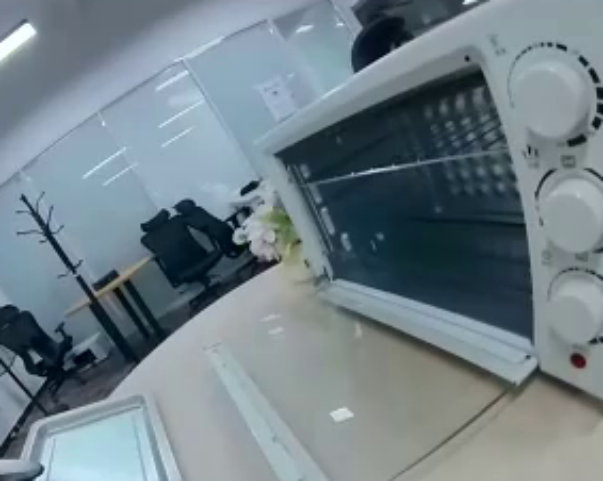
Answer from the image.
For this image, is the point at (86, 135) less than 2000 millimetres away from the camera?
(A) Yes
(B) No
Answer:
(B) No
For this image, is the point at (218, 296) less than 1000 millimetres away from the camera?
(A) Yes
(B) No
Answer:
(B) No
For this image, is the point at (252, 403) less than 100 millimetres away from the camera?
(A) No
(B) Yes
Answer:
(A) No
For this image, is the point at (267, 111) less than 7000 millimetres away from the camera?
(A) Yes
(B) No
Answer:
(A) Yes
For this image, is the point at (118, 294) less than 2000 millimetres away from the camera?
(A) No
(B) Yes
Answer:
(A) No
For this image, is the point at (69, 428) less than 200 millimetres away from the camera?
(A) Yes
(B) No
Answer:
(B) No
